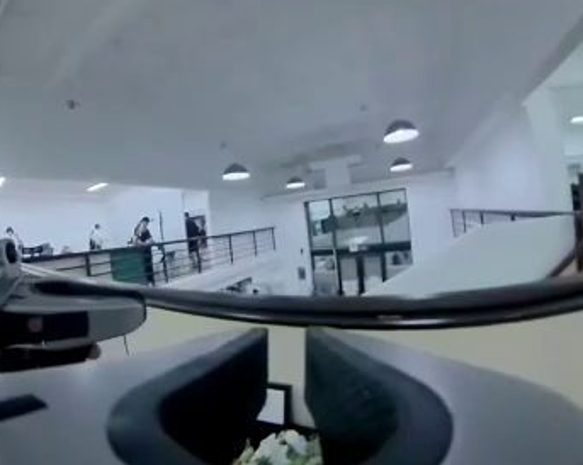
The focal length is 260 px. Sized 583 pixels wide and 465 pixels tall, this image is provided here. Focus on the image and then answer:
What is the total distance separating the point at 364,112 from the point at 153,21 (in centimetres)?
383.6

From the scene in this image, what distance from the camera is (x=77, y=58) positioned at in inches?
84.62

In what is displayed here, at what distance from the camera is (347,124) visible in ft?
16.199

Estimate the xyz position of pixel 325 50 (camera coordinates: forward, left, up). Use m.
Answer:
(2.890, -0.463, 2.410)

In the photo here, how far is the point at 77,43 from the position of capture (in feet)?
6.413

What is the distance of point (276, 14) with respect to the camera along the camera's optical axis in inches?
89.21

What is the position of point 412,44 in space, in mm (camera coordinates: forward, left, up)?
(2793, -1687, 2539)

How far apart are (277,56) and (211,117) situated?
177.9 cm

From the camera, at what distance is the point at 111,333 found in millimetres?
157

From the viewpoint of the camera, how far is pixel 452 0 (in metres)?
2.026

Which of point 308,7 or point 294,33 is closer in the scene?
point 308,7

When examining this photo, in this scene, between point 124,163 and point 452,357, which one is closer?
point 452,357

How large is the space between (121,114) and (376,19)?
387.1cm

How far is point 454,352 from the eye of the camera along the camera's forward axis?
0.426 metres

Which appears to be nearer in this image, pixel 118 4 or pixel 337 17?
pixel 118 4

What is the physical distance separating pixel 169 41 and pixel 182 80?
73.7 centimetres

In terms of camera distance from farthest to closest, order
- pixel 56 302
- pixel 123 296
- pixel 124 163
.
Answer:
pixel 124 163, pixel 123 296, pixel 56 302

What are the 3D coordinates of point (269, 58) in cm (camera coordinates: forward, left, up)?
(297.0, 29.6, 232.6)

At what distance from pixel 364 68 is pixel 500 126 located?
2151 millimetres

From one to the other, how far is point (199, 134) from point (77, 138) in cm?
222.1

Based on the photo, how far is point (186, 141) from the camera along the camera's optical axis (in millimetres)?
4602

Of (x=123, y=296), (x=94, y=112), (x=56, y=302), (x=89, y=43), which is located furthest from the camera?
(x=94, y=112)

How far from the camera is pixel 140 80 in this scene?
9.484 feet
